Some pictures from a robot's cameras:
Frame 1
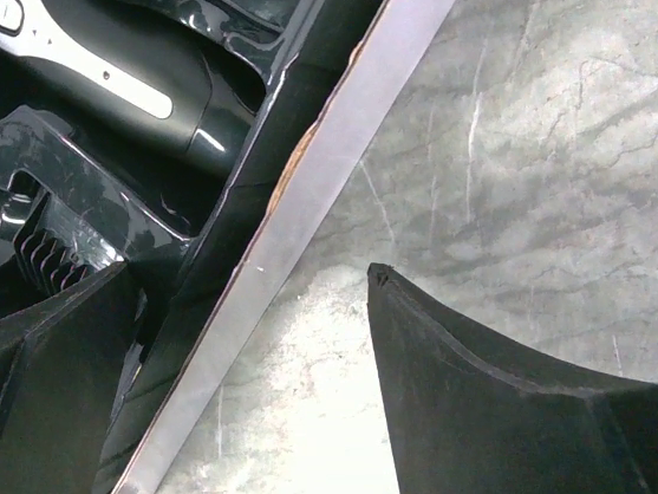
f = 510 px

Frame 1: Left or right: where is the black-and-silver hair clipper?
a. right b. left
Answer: b
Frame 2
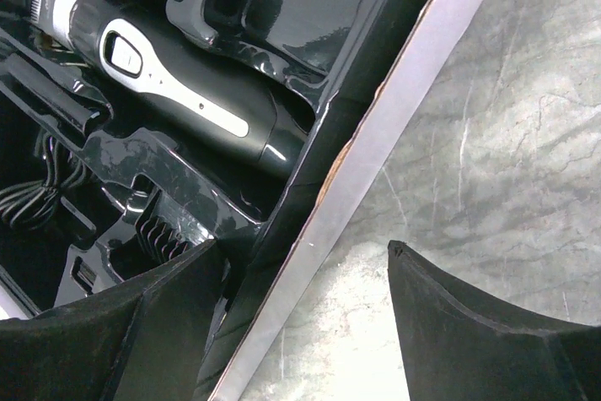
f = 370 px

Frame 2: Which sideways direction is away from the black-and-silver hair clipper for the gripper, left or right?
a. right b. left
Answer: a
